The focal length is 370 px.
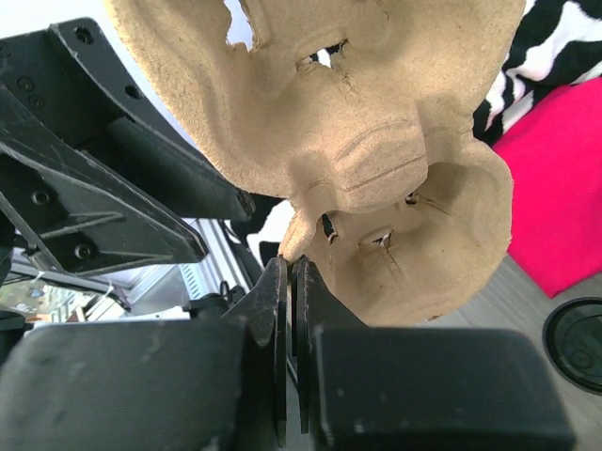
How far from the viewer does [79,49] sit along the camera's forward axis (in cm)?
16.5

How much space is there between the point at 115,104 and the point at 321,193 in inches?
4.24

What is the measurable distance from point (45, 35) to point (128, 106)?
4.9 cm

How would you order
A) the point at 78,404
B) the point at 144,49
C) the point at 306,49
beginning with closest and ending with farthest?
the point at 78,404 → the point at 144,49 → the point at 306,49

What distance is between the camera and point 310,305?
3.71 inches

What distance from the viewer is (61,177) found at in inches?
5.66

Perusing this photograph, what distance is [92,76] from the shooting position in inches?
6.49

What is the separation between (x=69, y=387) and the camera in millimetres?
31

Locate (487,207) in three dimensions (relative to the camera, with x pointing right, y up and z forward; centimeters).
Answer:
(7.6, 0.7, 14.9)

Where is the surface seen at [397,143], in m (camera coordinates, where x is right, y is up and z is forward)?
(0.031, 0.027, 0.121)

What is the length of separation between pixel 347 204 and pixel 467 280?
0.071 metres

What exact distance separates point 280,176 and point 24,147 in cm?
10.0

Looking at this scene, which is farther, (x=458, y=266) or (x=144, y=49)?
(x=458, y=266)

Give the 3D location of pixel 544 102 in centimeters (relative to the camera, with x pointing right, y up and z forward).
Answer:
(34.1, 17.3, 51.5)

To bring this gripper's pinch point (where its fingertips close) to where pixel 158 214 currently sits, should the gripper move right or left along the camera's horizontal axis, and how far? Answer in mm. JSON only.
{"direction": "left", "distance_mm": 52}

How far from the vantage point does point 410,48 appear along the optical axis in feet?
0.401

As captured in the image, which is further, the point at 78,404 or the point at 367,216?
the point at 367,216

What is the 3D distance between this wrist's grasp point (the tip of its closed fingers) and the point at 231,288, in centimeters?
56.0

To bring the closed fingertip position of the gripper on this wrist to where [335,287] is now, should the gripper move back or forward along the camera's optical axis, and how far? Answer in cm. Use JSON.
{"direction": "forward", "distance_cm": 2.4}

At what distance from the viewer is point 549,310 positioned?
17.40 inches

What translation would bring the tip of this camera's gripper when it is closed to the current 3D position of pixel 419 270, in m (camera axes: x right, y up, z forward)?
(0.057, -0.003, 0.022)

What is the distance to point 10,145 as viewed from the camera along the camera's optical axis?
0.446 ft

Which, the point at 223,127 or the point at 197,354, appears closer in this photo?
the point at 197,354

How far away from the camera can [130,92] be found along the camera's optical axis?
17.7 centimetres

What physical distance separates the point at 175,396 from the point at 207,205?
0.468 ft

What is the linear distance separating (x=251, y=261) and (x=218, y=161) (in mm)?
612

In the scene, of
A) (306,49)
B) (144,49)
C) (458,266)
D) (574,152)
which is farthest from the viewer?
(574,152)
